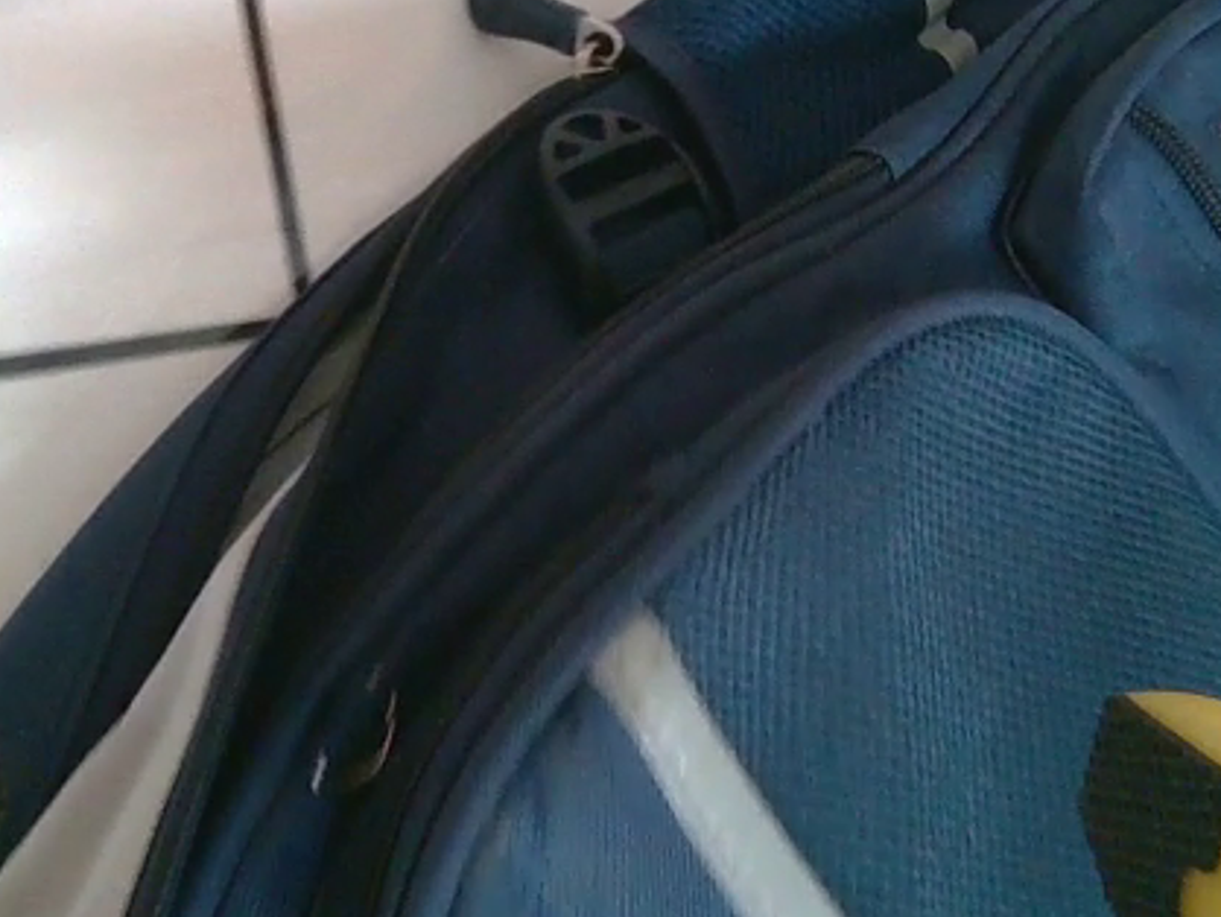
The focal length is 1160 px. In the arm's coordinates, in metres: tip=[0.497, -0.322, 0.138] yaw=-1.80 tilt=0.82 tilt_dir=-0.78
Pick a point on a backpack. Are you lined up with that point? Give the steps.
Backpack: pixel (623, 620)
Going straight down, the gripper lands at: (334, 695)
Error right in the image ≈ 0.025 m
Error up in the image ≈ 0.009 m
Image right, in the arm's axes = (cos(yaw), sin(yaw)) = (cos(-1.80), sin(-1.80)) = (-0.227, -0.974)
Image up, in the arm's axes = (-sin(yaw), cos(yaw)) = (0.974, -0.227)
Move = error right × image right + error up × image up = 0.025 × (-0.227, -0.974) + 0.009 × (0.974, -0.227) = (0.003, -0.026) m
New position = tip + move = (0.497, -0.322) + (0.003, -0.026) = (0.500, -0.348) m
Length of the move = √(0.003² + (-0.026)²) = 0.026 m
Lined up (within 0.02 m)? 0.026 ≥ 0.02, so no
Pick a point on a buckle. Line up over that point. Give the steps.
Buckle: pixel (629, 202)
Going straight down, the gripper lands at: (334, 695)
Error right in the image ≈ 0.063 m
Error up in the image ≈ 0.078 m
Image right, in the arm's axes = (cos(yaw), sin(yaw)) = (cos(-1.80), sin(-1.80)) = (-0.227, -0.974)
Image up, in the arm's axes = (-sin(yaw), cos(yaw)) = (0.974, -0.227)
Move = error right × image right + error up × image up = 0.063 × (-0.227, -0.974) + 0.078 × (0.974, -0.227) = (0.062, -0.079) m
New position = tip + move = (0.497, -0.322) + (0.062, -0.079) = (0.559, -0.401) m
Length of the move = √(0.062² + (-0.079)²) = 0.100 m
Lined up to begin with (within 0.02 m)? 0.100 ≥ 0.02, so no
